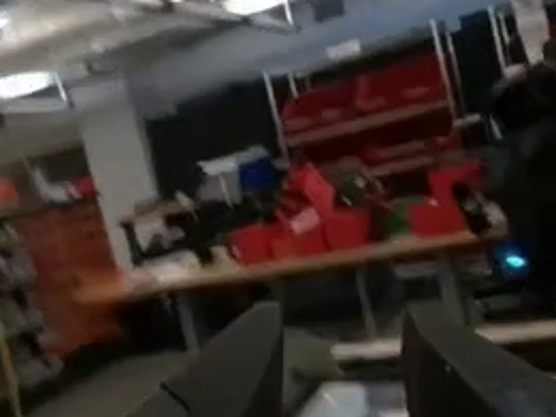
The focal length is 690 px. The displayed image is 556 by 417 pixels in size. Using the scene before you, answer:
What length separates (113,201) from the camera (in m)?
5.533

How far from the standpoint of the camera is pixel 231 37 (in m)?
5.518

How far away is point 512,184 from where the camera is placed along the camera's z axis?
52.6 cm

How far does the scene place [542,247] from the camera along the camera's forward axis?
0.678 metres

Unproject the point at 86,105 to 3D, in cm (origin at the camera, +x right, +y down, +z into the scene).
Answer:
(-154.1, -82.9, 559.2)

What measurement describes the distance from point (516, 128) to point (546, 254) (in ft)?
0.592

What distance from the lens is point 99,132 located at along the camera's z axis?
18.275 feet

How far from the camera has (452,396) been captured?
8.2 centimetres

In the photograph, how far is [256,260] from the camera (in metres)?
3.250

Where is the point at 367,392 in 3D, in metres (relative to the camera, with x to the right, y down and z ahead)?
(0.109, 0.224, 0.830)

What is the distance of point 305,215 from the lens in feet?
10.029

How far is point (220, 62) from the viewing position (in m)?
5.535

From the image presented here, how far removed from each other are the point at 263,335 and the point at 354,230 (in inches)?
112.42

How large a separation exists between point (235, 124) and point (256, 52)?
0.594 metres

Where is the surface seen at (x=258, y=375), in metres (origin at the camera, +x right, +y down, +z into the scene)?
(-0.002, 0.019, 0.077)
